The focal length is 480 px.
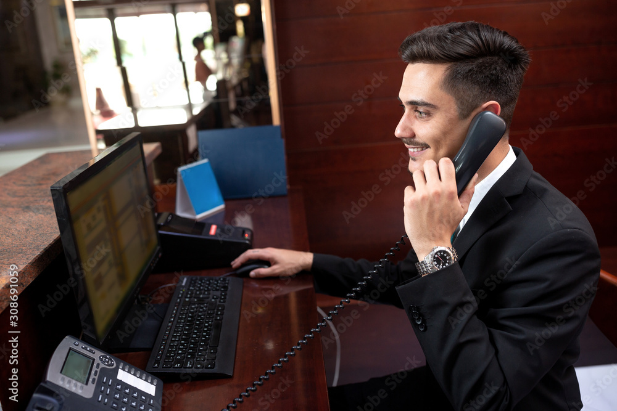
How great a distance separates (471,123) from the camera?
1136 mm

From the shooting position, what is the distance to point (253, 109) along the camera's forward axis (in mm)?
2895

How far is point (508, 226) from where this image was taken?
1.11m

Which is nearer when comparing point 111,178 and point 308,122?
point 111,178

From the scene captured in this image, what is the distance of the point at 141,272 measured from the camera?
51.0 inches

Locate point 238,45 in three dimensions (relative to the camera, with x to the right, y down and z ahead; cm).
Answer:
(-41, -93, 279)

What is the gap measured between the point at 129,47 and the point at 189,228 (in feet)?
5.70

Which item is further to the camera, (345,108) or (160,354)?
(345,108)

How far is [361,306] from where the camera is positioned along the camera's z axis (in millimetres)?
2812

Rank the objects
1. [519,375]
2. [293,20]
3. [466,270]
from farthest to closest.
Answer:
1. [293,20]
2. [466,270]
3. [519,375]

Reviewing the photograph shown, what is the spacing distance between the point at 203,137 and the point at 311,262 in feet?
3.24

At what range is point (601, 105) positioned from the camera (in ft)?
9.66

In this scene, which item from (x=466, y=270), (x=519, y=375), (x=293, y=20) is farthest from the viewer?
(x=293, y=20)

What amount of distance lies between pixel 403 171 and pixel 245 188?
1.16 metres

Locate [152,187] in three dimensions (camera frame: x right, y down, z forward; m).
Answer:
(-0.68, -0.08, 2.10)

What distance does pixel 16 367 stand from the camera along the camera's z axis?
938 millimetres

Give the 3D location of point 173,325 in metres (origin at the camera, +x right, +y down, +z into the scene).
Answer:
(-0.34, 0.30, 1.21)

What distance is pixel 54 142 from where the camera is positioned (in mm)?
7332

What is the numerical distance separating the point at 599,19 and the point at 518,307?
2568mm

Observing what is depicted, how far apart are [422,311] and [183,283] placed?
28.9 inches

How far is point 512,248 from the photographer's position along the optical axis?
1069mm

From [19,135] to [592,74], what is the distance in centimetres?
866

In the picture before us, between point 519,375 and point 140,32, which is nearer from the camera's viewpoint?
point 519,375
